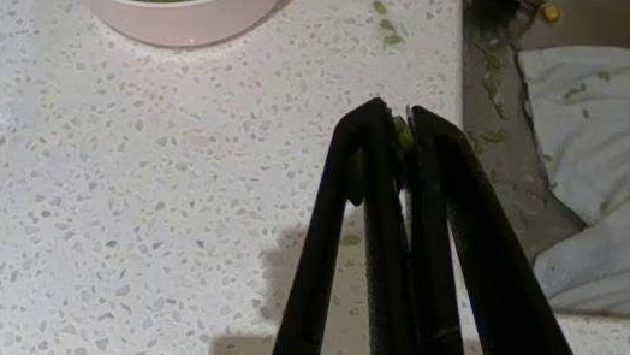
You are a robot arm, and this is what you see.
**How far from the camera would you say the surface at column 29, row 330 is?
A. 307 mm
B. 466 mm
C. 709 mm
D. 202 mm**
A.

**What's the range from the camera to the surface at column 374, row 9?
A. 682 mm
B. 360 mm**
B.

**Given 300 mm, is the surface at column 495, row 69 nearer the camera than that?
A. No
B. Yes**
A.

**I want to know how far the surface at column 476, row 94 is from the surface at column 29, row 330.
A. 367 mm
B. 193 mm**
A.

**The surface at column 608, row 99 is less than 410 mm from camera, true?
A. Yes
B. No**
B.

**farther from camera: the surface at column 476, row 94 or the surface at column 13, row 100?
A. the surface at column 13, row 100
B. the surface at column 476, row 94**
B.

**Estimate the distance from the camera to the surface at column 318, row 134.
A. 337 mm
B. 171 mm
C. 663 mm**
A.

